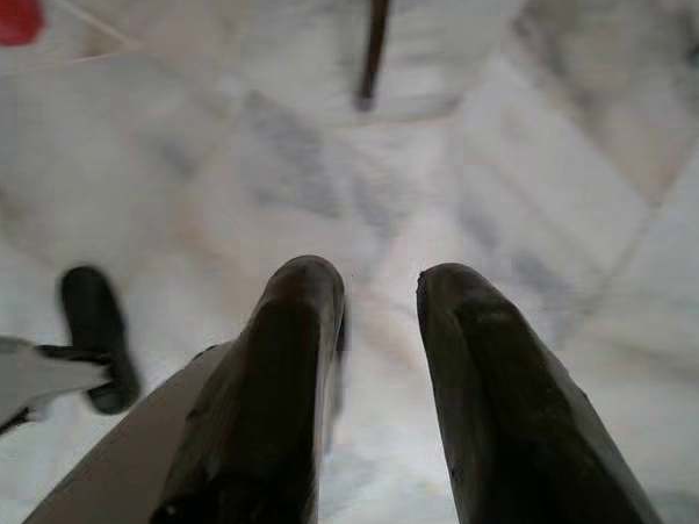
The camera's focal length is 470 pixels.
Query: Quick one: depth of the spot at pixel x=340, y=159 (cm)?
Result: 63.4 cm
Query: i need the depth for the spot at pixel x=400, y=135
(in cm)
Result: 63.6 cm
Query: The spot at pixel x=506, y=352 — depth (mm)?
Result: 64 mm
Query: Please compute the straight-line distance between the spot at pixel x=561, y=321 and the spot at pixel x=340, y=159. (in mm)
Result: 383 mm
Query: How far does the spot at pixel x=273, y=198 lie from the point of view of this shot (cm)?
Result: 63.4 cm
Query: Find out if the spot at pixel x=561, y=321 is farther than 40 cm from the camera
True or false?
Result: true
